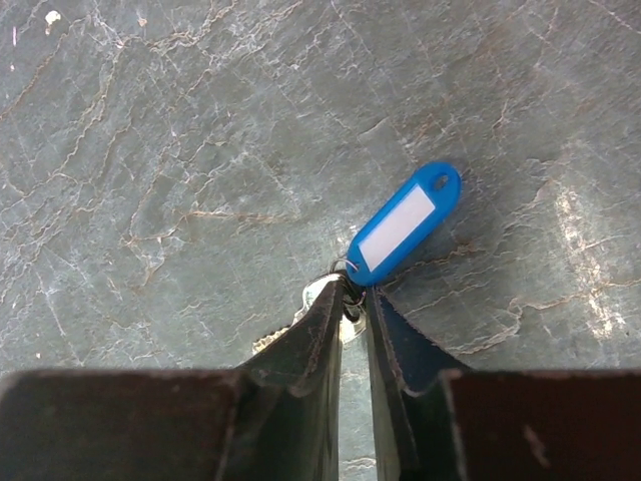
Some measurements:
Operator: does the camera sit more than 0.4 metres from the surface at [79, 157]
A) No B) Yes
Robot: A)
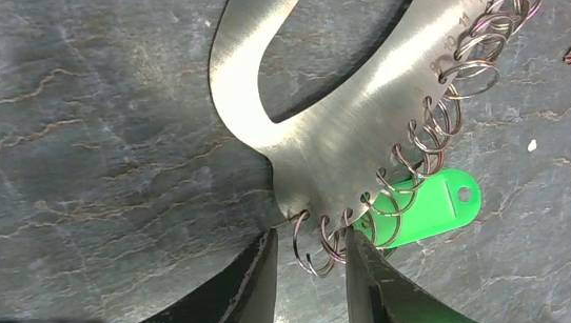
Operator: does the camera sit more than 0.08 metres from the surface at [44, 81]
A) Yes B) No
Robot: A)
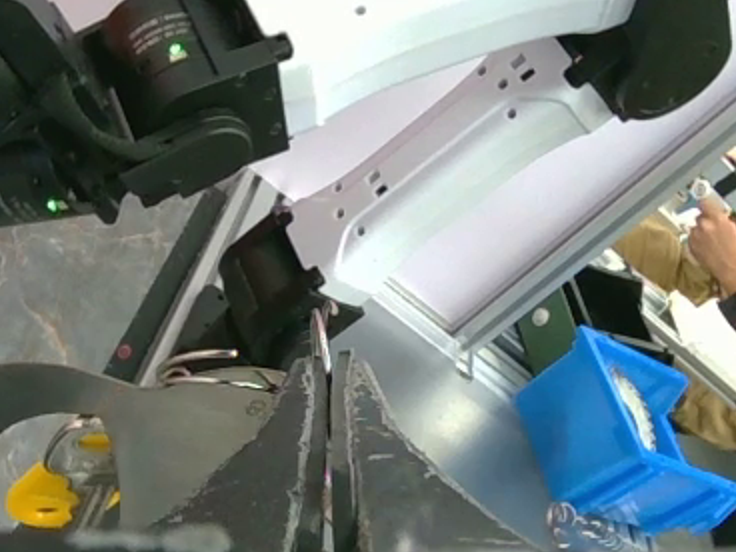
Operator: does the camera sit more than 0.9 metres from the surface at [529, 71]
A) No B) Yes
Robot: A)
